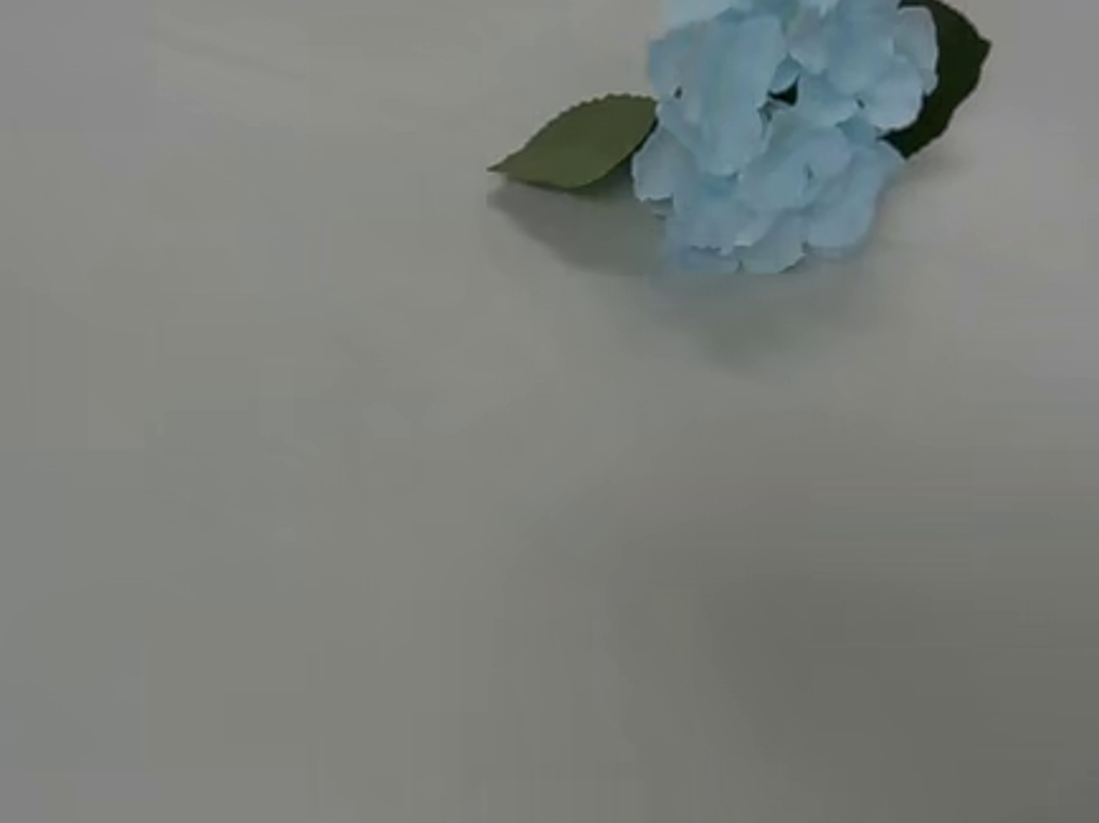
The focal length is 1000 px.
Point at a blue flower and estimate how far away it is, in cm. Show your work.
Pixel: (778, 92)
Edge pixels: (657, 41), (883, 137)
Size in pixels = √((883 - 657)² + (137 - 41)²) = 246 px
Real size ≈ 10.0 cm
Distance from the camera = focal length · real size / size in pixels = 1000 · 10.0 / 246 = 40.7 cm
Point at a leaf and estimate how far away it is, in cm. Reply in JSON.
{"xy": [588, 143], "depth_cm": 46.0}
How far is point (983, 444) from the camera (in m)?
0.445
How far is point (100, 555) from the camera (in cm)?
38.8
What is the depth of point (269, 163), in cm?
45.0
